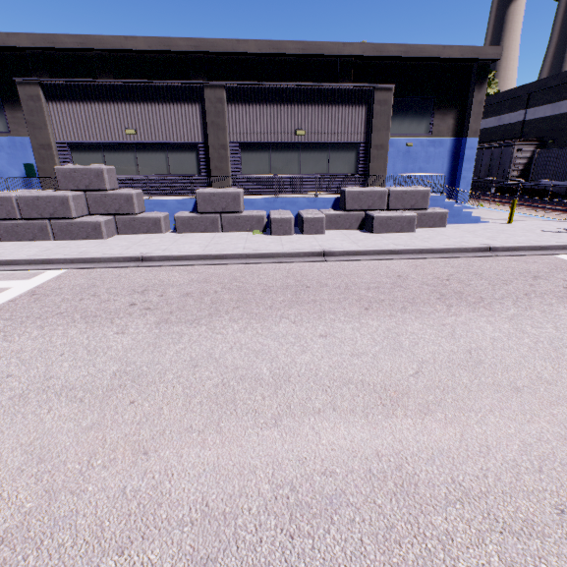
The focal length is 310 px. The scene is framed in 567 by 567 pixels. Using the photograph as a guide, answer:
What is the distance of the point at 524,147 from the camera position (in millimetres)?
26947

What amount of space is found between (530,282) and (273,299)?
271 inches

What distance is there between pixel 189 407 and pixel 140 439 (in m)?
0.64

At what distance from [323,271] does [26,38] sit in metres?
24.5

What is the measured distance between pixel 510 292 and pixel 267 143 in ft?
40.6

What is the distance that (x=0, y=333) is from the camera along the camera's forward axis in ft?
20.1

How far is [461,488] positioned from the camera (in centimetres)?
300

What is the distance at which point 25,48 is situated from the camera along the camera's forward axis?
19.7 m

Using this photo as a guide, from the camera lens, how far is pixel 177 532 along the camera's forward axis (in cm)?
275

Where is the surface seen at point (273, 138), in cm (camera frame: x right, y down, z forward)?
(-45, -719, 1530)

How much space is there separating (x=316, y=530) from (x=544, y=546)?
1831 millimetres

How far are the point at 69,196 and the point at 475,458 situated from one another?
47.8 ft

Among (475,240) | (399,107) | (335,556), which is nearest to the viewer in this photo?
(335,556)

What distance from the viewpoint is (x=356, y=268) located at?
960 cm

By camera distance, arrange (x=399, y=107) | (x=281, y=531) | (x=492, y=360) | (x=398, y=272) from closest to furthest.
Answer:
(x=281, y=531) < (x=492, y=360) < (x=398, y=272) < (x=399, y=107)

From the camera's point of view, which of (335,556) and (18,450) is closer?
(335,556)

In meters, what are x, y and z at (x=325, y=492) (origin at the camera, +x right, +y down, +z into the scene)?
(0.41, 1.97, 3.02)

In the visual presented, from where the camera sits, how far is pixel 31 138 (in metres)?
14.6

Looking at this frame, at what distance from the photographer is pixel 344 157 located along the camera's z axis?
15.9m

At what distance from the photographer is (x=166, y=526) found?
9.17ft

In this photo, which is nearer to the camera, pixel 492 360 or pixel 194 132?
pixel 492 360

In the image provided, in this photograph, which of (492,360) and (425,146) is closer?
(492,360)

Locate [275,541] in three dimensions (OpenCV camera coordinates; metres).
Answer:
(-0.06, 2.11, 2.65)
